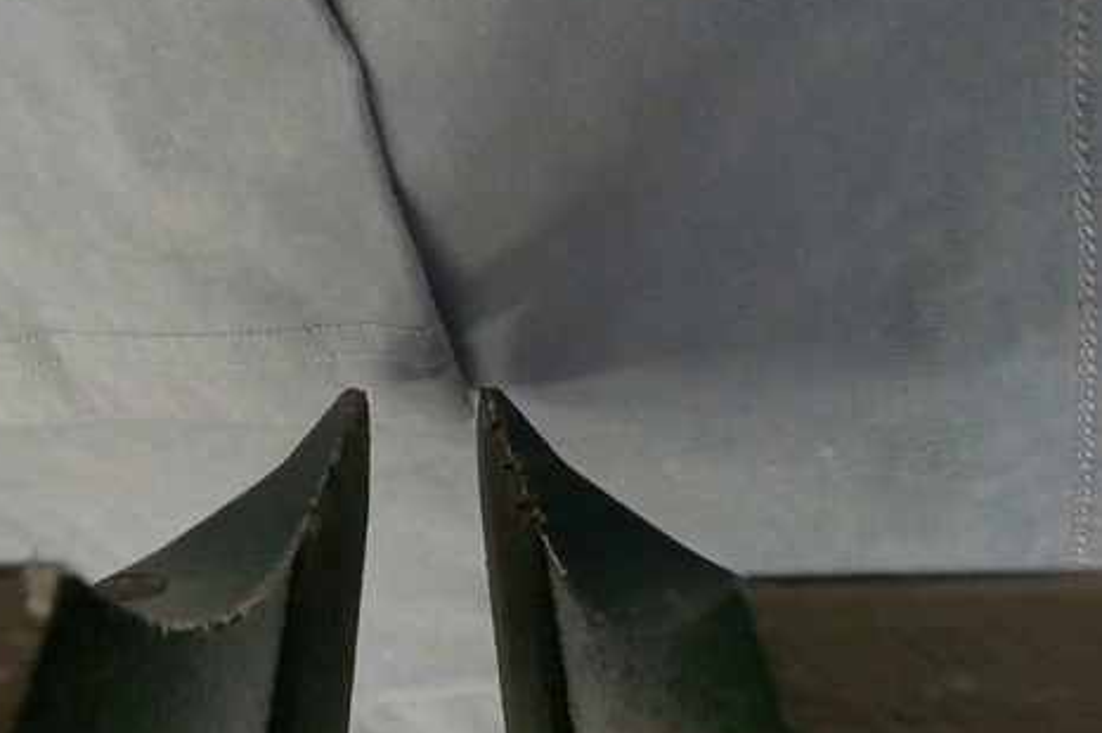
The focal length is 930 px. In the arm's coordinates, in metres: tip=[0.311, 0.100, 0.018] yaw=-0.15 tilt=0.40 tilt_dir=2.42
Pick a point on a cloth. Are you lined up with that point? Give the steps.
Cloth: pixel (161, 72)
Going straight down, the gripper lands at: (438, 370)
Offset right in the picture ≈ -0.042 m
Offset up in the picture ≈ 0.048 m
Picture right, in the arm's axes = (cos(yaw), sin(yaw)) = (cos(-0.15), sin(-0.15)) = (0.989, -0.149)
Picture up, in the arm's axes = (-sin(yaw), cos(yaw)) = (0.149, 0.989)
Move = offset right * picture right + offset up * picture up = -0.042 * (0.989, -0.149) + 0.048 * (0.149, 0.989) = (-0.034, 0.054) m
New position = tip + move = (0.311, 0.100) + (-0.034, 0.054) = (0.277, 0.154) m
Distance to move = sqrt((-0.034)^2 + 0.054^2) = 0.064 m
Lined up (within 0.02 m)? 0.064 >= 0.02, so no
